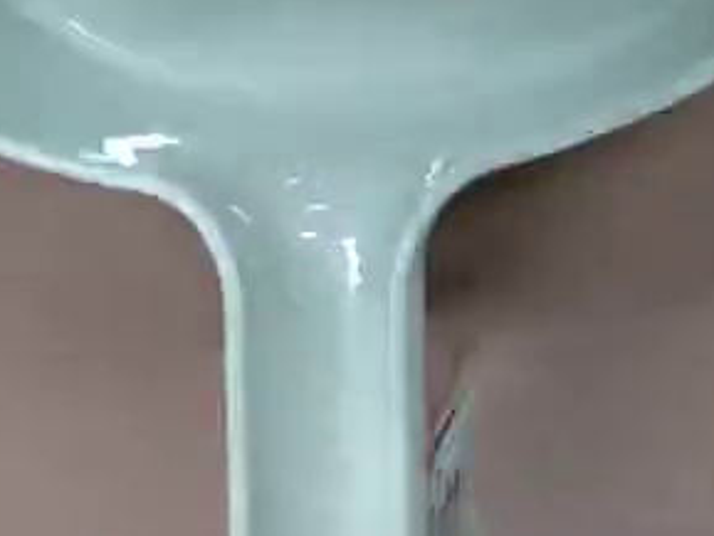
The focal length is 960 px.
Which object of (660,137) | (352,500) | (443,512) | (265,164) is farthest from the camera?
(443,512)

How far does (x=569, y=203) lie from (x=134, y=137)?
8.9cm

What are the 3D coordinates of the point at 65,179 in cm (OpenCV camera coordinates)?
(-6.6, -2.0, 22.2)

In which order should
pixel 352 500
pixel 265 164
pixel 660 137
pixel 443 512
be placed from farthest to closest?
1. pixel 443 512
2. pixel 660 137
3. pixel 265 164
4. pixel 352 500

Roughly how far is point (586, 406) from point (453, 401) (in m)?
0.030

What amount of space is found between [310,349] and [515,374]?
7.5cm

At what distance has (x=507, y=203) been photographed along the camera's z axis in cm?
20.4

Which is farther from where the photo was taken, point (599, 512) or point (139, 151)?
point (599, 512)

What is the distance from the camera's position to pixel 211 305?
222 millimetres

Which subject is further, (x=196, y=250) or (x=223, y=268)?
(x=196, y=250)

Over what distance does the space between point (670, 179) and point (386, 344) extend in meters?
0.084

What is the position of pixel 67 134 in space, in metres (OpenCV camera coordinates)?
(-0.050, -0.023, 0.170)

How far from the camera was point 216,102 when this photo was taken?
19.4cm

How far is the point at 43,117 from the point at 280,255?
5.4 cm

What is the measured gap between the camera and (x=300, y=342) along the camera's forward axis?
0.149m

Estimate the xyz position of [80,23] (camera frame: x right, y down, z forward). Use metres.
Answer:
(-0.057, -0.050, 0.202)

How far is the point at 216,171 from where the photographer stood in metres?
0.166

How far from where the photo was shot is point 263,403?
14.7 centimetres

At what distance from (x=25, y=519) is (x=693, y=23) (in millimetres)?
193

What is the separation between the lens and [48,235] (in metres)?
0.225

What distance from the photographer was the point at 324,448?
14.6 centimetres

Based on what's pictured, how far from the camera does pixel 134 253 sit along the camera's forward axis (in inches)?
8.73

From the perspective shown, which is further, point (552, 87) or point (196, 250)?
point (196, 250)
